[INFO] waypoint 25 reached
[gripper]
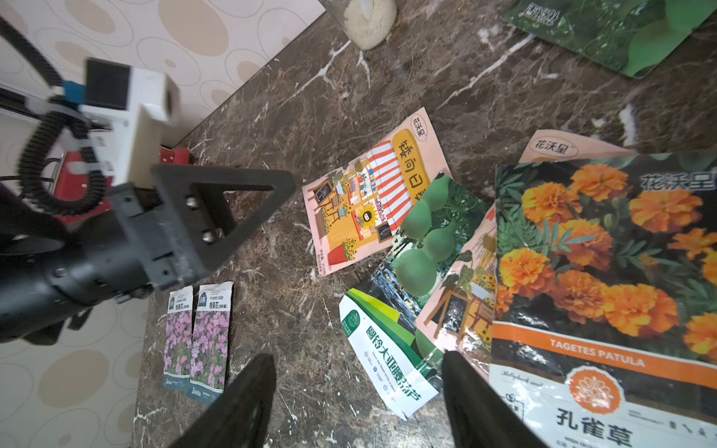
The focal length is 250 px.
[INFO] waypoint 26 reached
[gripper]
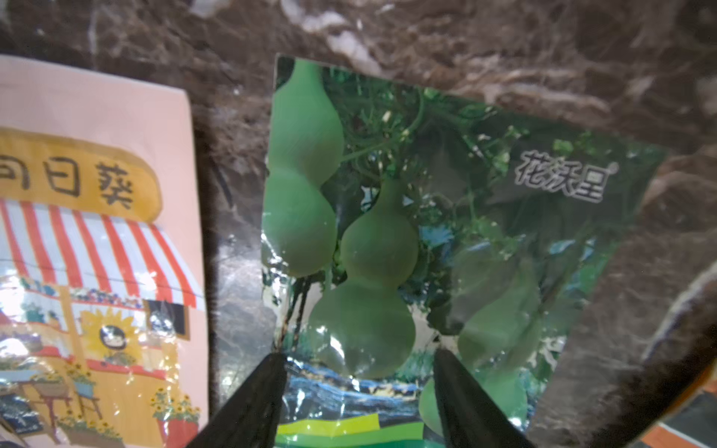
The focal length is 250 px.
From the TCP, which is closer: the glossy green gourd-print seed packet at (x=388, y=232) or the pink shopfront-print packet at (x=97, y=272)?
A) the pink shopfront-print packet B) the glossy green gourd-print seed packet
B
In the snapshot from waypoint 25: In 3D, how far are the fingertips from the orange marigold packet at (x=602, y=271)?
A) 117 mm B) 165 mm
B
